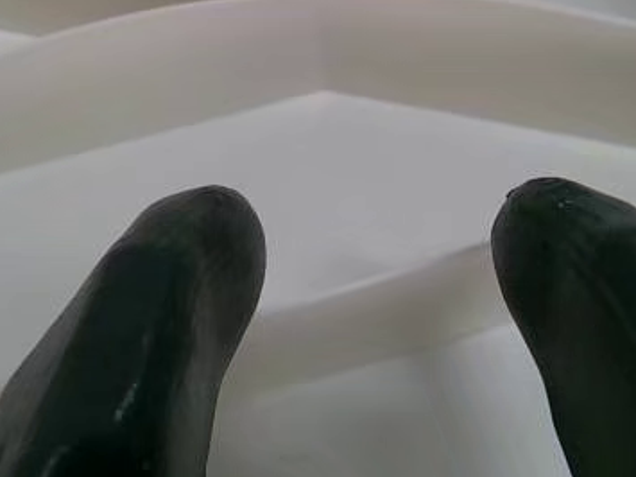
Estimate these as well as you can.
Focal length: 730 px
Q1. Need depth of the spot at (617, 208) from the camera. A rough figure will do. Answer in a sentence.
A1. From where the picture was taken, the spot at (617, 208) is about 8cm away.

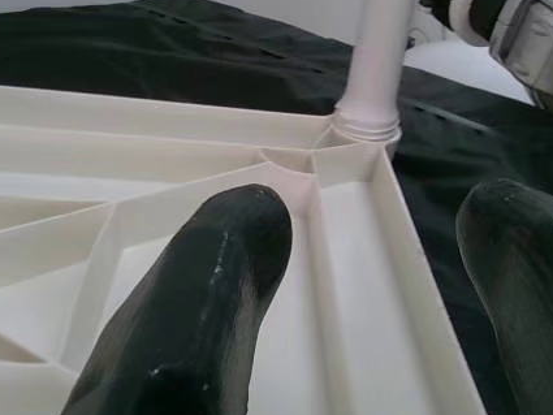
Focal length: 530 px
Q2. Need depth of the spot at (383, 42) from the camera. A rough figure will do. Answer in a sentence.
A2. From where the picture was taken, the spot at (383, 42) is about 35cm away.

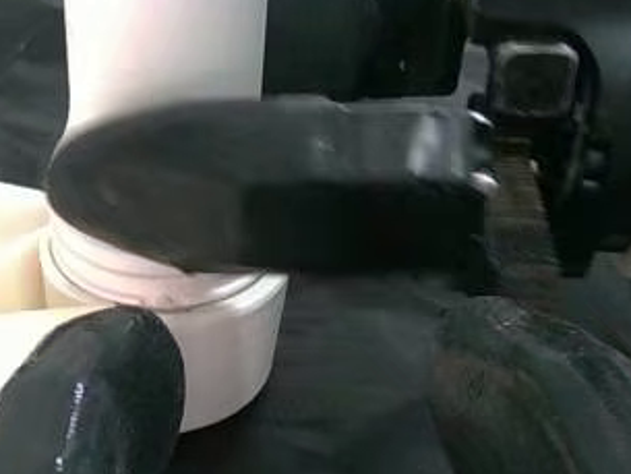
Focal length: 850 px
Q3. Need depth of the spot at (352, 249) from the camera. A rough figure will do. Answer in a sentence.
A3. From where the picture was taken, the spot at (352, 249) is about 13cm away.

